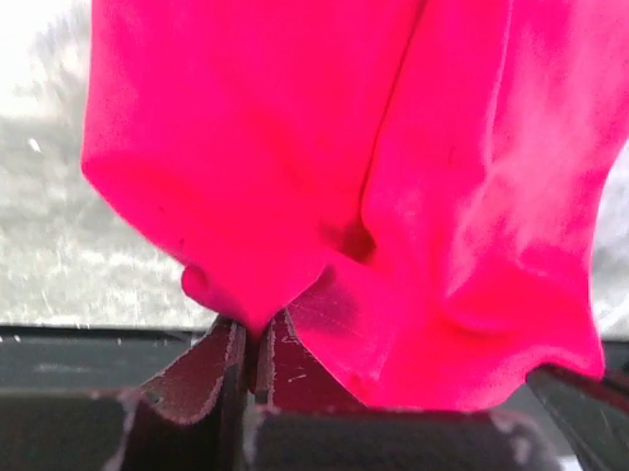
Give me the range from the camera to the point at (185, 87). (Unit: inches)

The point at (185, 87) sits about 6.1 in away.

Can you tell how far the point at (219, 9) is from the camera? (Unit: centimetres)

Its depth is about 14.8 cm.

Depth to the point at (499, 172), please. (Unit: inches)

Close to 8.1 in.

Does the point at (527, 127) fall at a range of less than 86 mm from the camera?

no

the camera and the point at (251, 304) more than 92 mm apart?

yes

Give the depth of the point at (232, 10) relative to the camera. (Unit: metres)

0.150 m or so.

